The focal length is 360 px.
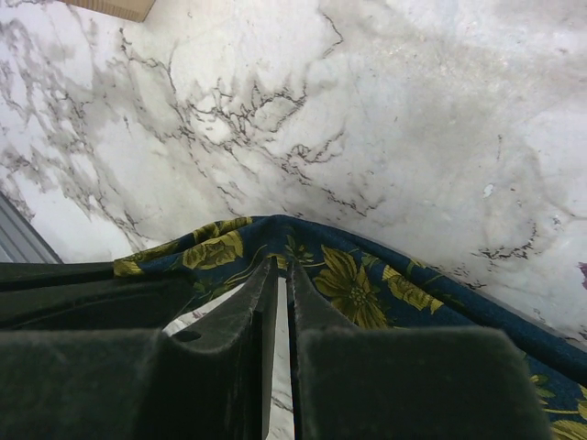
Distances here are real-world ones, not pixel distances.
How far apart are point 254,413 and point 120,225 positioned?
0.212 m

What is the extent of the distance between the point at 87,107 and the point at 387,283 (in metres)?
0.252

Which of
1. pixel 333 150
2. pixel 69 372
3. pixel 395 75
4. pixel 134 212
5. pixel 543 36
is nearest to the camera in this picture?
pixel 69 372

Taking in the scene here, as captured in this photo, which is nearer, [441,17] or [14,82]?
[441,17]

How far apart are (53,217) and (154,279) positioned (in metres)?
0.276

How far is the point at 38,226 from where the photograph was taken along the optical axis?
365mm

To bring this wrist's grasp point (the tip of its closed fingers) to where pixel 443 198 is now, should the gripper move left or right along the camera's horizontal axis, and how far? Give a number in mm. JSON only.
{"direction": "right", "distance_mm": 59}

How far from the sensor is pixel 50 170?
322 mm

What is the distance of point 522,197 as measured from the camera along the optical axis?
11.5 cm

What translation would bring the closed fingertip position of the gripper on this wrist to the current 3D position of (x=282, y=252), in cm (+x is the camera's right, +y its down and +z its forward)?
(0.0, -0.7, 0.5)

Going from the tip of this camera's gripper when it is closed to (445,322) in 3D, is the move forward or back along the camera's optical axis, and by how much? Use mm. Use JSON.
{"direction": "back", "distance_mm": 24}

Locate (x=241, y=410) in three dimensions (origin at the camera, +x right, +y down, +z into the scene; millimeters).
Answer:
(-12, 41, 78)

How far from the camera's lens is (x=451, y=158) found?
125 mm

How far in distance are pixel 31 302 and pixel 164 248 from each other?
0.153ft

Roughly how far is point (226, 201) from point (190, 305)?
0.214 ft

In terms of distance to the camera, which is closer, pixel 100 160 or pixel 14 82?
pixel 100 160

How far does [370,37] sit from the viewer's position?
5.25 inches

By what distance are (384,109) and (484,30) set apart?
3.9 cm

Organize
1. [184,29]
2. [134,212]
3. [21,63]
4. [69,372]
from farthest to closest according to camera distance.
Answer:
[21,63] → [134,212] → [184,29] → [69,372]

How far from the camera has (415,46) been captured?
125 millimetres

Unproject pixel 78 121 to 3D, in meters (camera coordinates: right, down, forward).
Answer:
(-0.169, -0.078, 0.275)

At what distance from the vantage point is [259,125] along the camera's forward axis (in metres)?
0.172

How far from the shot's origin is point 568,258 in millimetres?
110

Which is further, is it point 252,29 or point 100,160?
point 100,160

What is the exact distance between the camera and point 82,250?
31.4 cm

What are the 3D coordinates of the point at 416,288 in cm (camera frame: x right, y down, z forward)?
(4.4, 2.4, 13.1)

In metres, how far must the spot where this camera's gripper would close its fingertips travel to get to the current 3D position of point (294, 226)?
0.019
